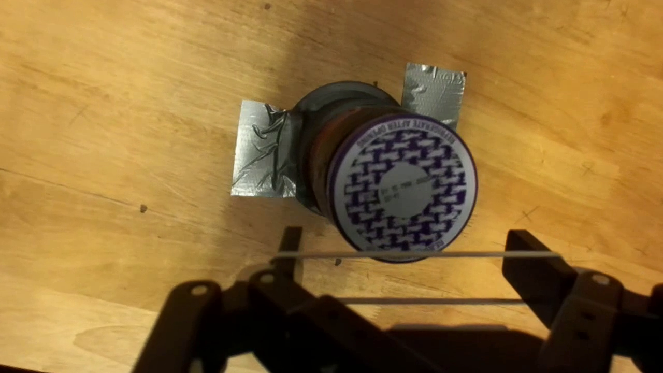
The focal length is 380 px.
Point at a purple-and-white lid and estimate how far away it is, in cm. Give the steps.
Position in the image: (401, 180)
Edge pixels: (328, 182), (476, 182)
Apparent span = 476 - 328 = 148 px
Real span ~ 6.4 cm
Distance from the camera = focal length * real span / apparent span = 380 * 6.4 / 148 = 16.4 cm
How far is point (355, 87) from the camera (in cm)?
27.7
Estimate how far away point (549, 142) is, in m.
0.313
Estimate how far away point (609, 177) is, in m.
0.328
